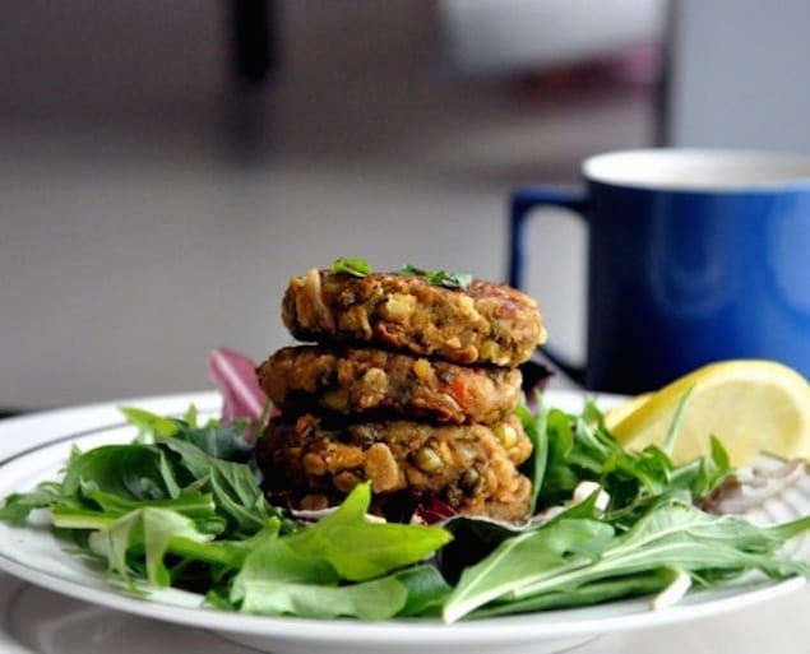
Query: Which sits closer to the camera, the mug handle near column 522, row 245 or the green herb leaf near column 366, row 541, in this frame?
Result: green herb leaf
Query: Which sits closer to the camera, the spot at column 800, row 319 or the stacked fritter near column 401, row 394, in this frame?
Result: stacked fritter near column 401, row 394
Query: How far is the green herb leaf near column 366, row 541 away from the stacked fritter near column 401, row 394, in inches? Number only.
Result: 2.1
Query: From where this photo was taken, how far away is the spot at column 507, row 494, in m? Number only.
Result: 0.655
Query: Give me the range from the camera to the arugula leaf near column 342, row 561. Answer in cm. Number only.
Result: 59.4
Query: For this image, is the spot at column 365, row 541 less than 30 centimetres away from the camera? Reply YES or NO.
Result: NO
